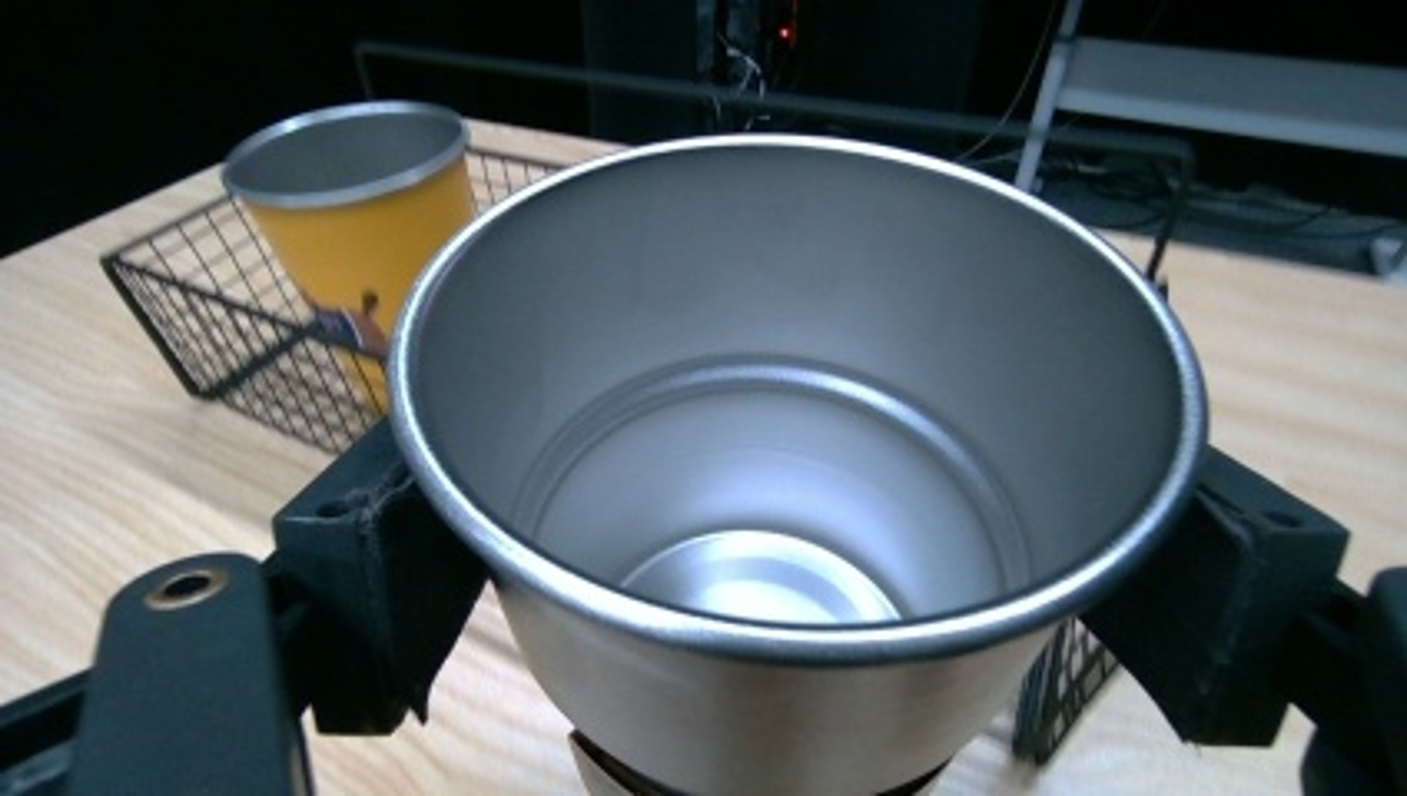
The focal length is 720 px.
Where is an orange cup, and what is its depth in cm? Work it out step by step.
Pixel: (353, 227)
Edges: (297, 283), (467, 173)
Size in the image = sqrt((467 - 297)^2 + (283 - 173)^2) = 202 px
Actual size: about 7.2 cm
Distance from the camera = focal length * actual size / size in the image = 720 * 7.2 / 202 = 25.7 cm
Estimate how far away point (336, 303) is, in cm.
26.2
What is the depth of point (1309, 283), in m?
0.364
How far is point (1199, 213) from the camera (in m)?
1.655
